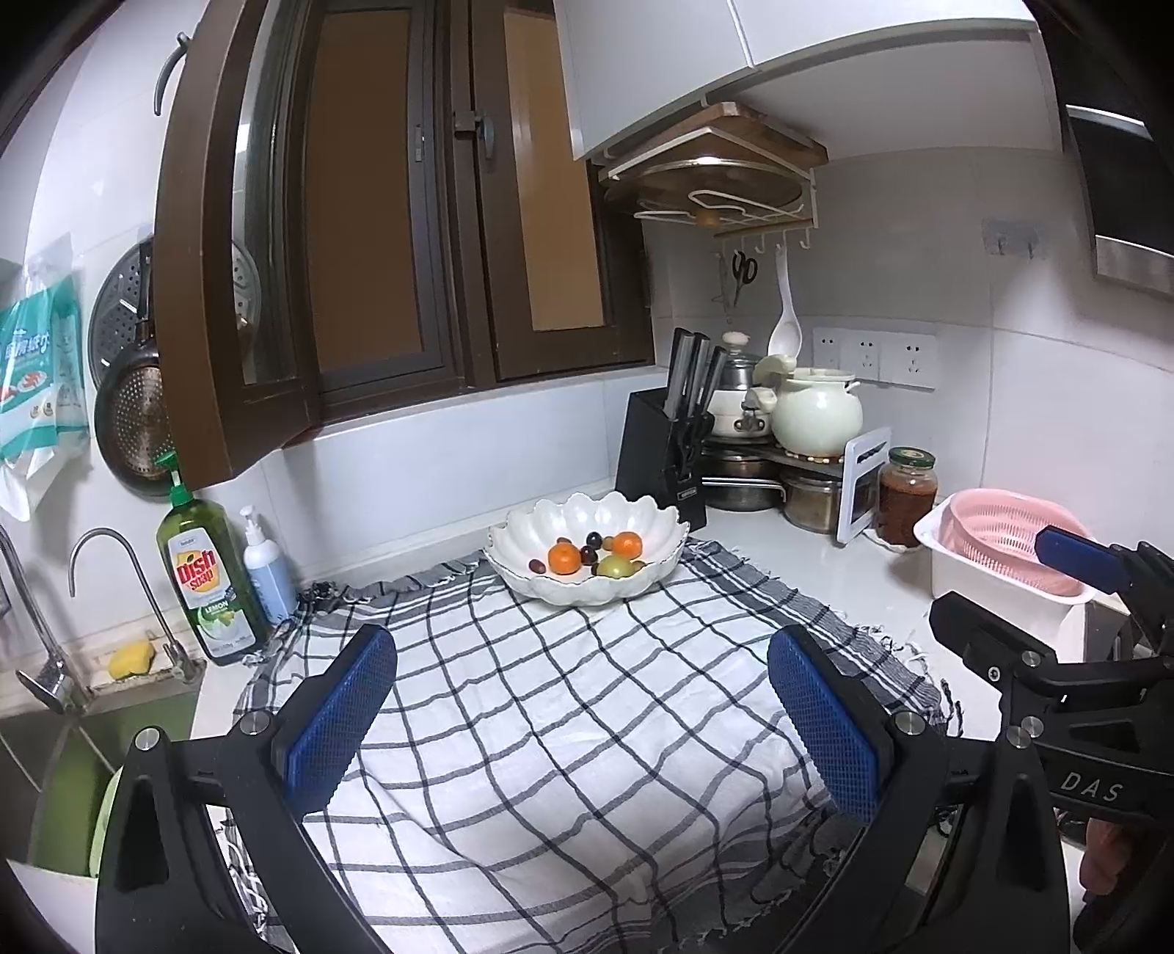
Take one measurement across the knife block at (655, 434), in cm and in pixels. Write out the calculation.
Physical span ≈ 18.8 cm
Endpoints: (652, 389), (661, 507)
Apparent span = √((661 - 652)² + (507 - 389)²) = 118 px
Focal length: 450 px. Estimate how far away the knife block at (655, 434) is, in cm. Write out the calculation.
Distance = focal length · physical span / apparent span = 450 · 18.8 / 118 = 71.7 cm
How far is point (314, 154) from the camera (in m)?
0.533
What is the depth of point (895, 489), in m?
0.568
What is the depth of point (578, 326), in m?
0.835
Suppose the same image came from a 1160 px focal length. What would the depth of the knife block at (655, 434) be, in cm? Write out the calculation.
Distance = focal length · physical span / apparent span = 1160 · 18.8 / 118 = 184.8 cm
